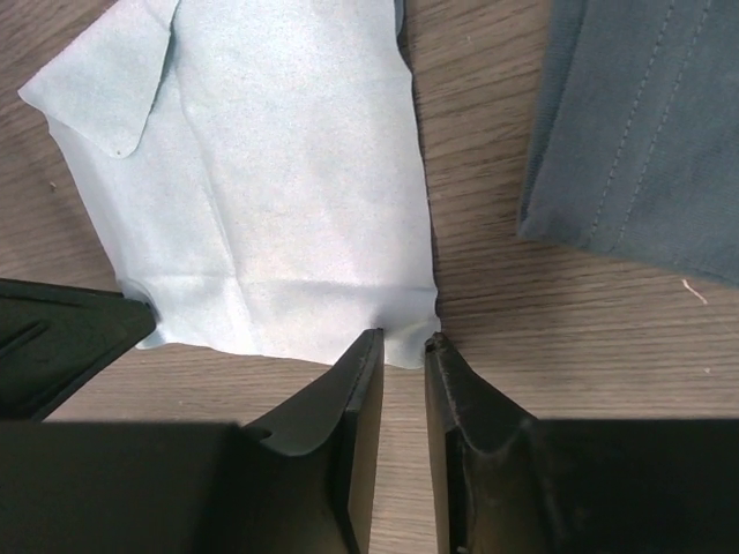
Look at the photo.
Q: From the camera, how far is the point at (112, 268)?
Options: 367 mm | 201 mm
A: 201 mm
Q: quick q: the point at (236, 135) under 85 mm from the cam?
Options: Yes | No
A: No
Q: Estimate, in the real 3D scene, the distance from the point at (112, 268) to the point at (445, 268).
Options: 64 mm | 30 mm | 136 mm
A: 136 mm
